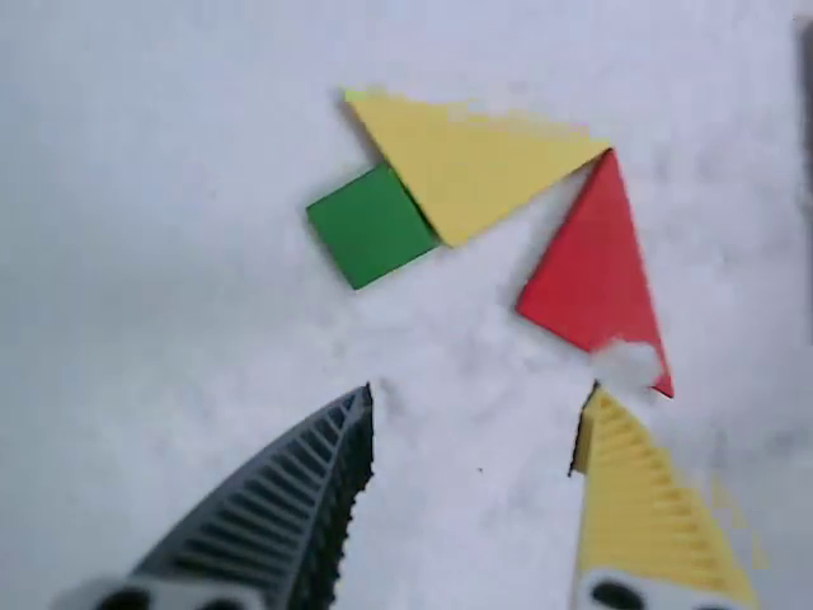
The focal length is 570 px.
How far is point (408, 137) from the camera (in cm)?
20.2
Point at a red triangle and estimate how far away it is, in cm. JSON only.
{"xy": [591, 272], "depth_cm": 20.7}
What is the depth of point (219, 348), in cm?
22.7
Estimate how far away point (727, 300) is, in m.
0.215
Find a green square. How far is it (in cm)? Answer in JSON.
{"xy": [371, 225], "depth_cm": 20.6}
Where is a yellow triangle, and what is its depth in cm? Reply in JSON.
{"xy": [470, 167], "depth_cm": 20.2}
